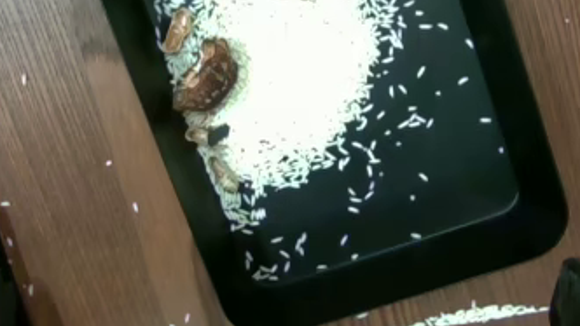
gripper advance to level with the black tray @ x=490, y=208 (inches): 8
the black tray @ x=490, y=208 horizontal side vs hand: right
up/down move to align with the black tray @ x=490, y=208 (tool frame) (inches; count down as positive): 5
